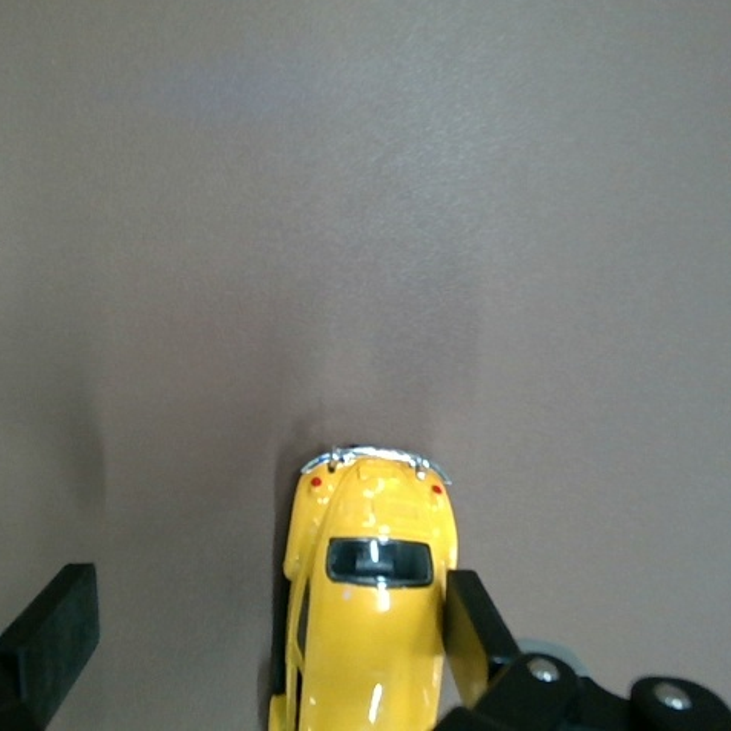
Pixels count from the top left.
<question>How far away is the car from the hand's fingertips?
A. 22 millimeters
B. 37 millimeters
C. 13 millimeters</question>
<answer>B</answer>
